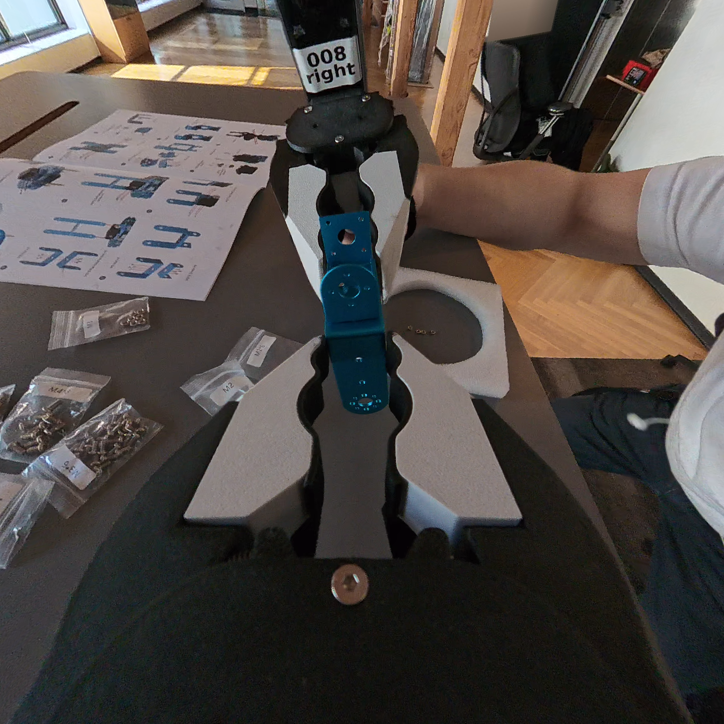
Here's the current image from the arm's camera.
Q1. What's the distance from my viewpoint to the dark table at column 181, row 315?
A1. 25.3 centimetres.

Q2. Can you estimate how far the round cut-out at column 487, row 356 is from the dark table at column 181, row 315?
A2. 24.4 centimetres.

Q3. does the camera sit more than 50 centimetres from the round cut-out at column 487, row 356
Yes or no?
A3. No.

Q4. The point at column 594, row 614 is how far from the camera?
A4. 5.0 centimetres.

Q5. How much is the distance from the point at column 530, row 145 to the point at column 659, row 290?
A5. 140.5 centimetres.

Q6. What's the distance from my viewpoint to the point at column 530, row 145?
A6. 241.8 centimetres.

